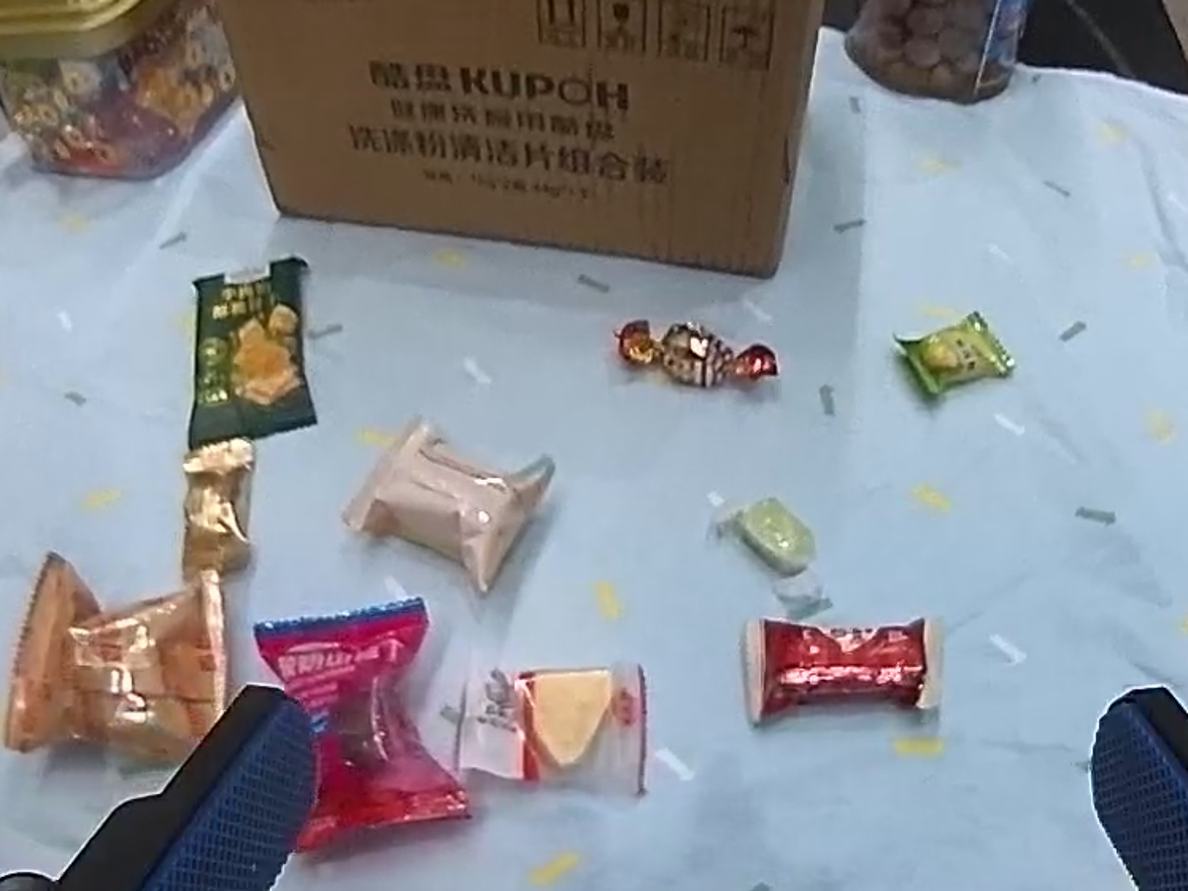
A bar sliding in from the left side of the image would reach which one last, the red candy bar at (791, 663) or the cheese wrapper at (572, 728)?
Answer: the red candy bar
If someone said the red candy bar is to the right of the cheese wrapper in this photo, would they be right?
Answer: yes
If a slot were cut just big enough for the cheese wrapper to pass through lying flat, could the cardboard box at (536, 26) also pass through it?
Answer: no
Would a positive result for the width of the cheese wrapper minus the width of the cardboard box at (536, 26) indicate a calculation mistake?
Answer: yes
